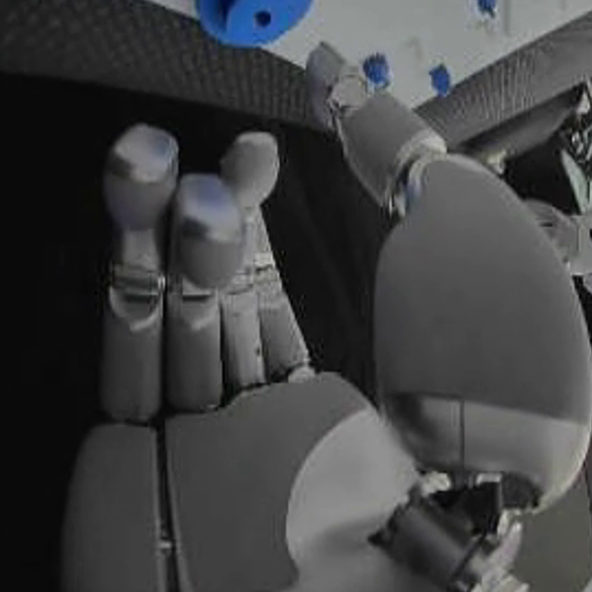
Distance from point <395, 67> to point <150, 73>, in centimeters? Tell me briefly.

As the crow flies, point <150, 73> to point <395, 67> is 21.1 centimeters.

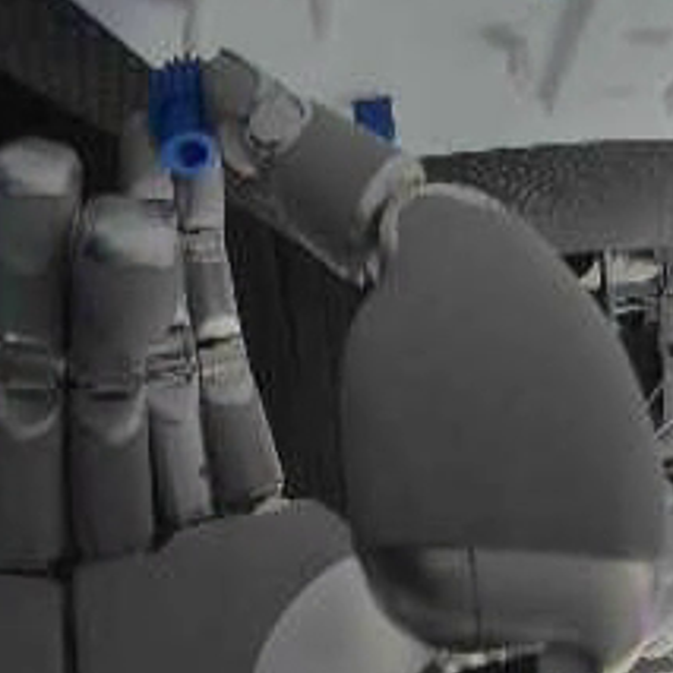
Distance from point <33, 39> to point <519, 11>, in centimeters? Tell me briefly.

As the crow flies, point <519, 11> to point <33, 39> is 18.2 centimeters.

